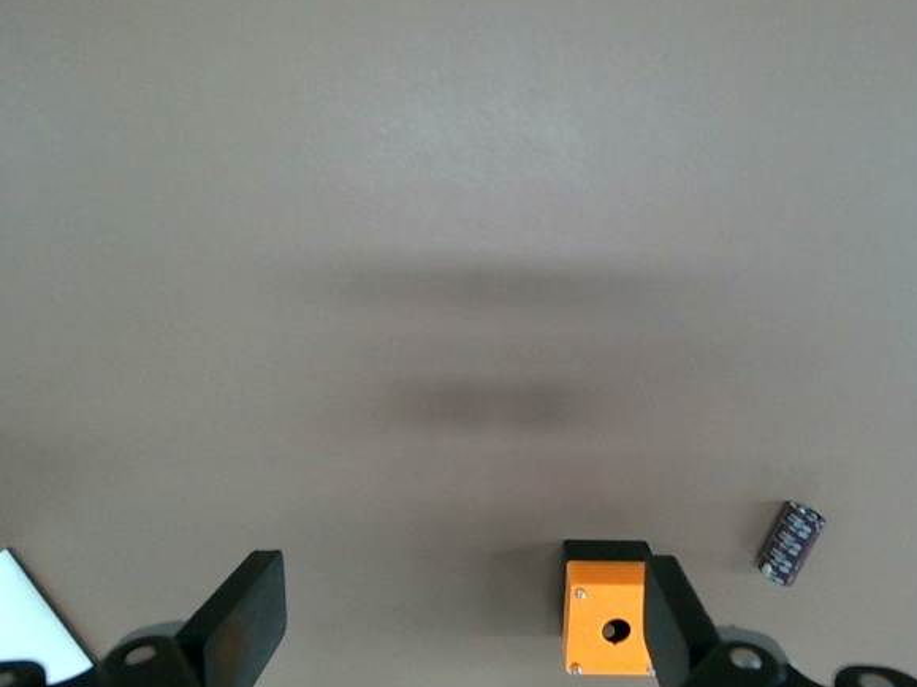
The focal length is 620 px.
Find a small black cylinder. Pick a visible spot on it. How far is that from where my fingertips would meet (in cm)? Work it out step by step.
Where the fingertips would meet: pixel (470, 570), depth ≈ 16.4 cm
Small black cylinder: pixel (792, 540), depth ≈ 48.4 cm
Forward = object depth - fingertip depth = 48.4 - 16.4 = 32.0 cm
Right of the fingertips ≈ 23.5 cm
Down from the fingertips ≈ 9.4 cm
Straight-line distance = √(forward² + right² + down²) = √(32.0² + 23.5² + 9.4²) = 40.8 cm
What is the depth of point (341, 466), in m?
0.49
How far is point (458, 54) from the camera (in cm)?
41.8
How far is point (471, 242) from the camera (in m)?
0.45
